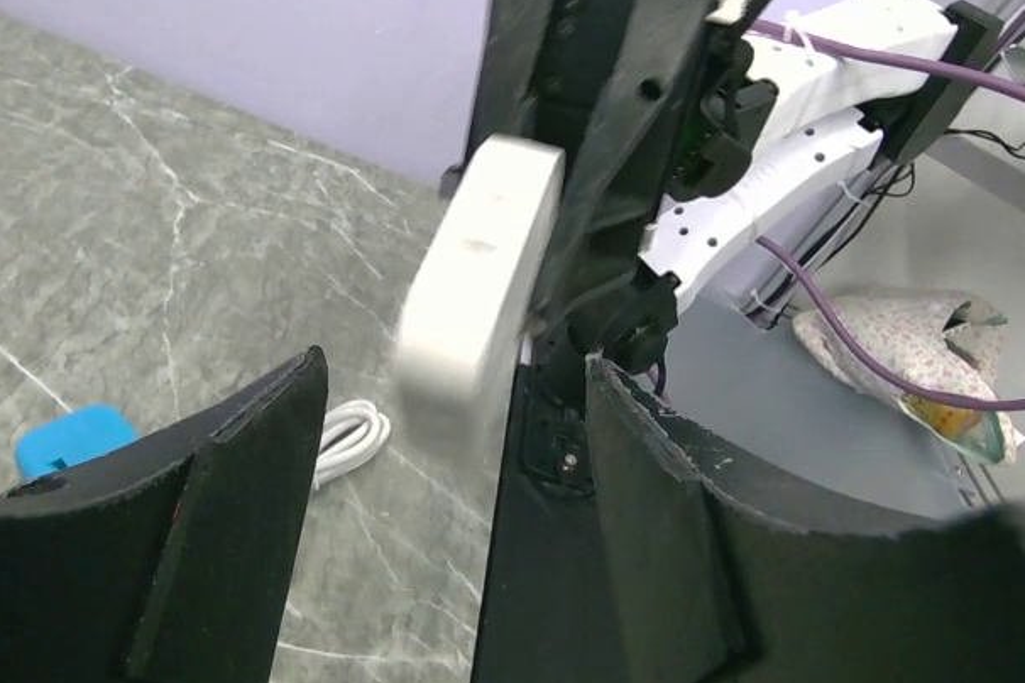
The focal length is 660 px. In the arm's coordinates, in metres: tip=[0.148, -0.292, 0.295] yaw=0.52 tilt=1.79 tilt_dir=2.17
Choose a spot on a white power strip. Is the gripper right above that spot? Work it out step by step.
White power strip: at (467, 303)
Going straight down, the gripper lands at: (455, 370)
Error right in the image ≈ -0.006 m
Error up in the image ≈ -0.012 m (measured in the arm's xy plane; from this camera angle, the point appears above the landing spot)
Image right, in the arm's axes = (cos(yaw), sin(yaw)) = (cos(0.52), sin(0.52)) = (0.868, 0.497)
Image up, in the arm's axes = (-sin(yaw), cos(yaw)) = (-0.497, 0.868)
Move = error right · image right + error up · image up = -0.006 · (0.868, 0.497) + (-0.012) · (-0.497, 0.868) = (0.001, -0.013) m
Target = tip + move = (0.148, -0.292) + (0.001, -0.013) = (0.149, -0.305) m
Distance to move = √(0.001² + (-0.013)²) = 0.013 m
Lined up (within 0.02 m)? 0.013 < 0.02, so yes
